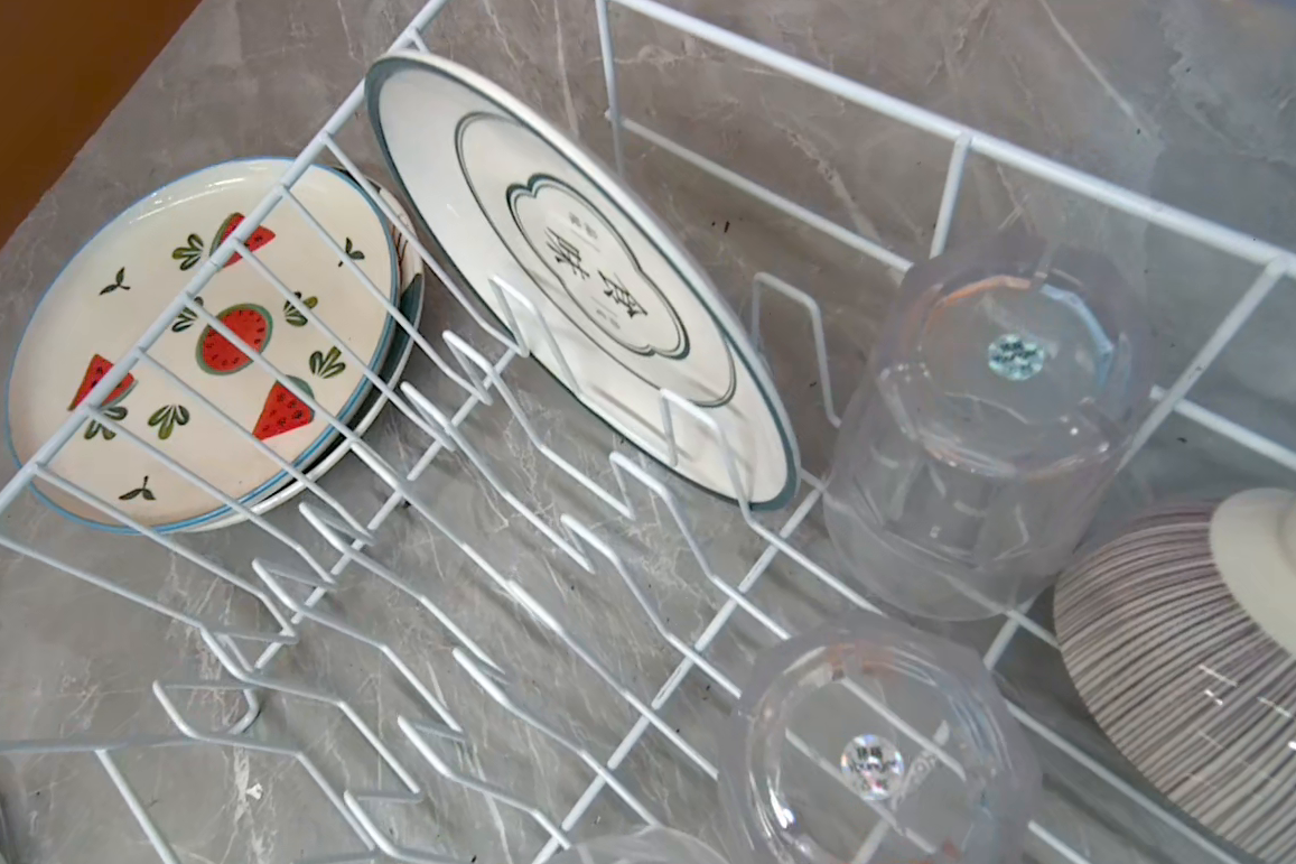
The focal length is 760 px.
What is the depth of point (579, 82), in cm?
42.1
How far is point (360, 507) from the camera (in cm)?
36.3
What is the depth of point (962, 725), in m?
0.165
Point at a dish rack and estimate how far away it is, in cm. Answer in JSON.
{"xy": [604, 518], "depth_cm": 32.9}
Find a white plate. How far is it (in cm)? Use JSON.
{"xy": [537, 224], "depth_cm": 25.3}
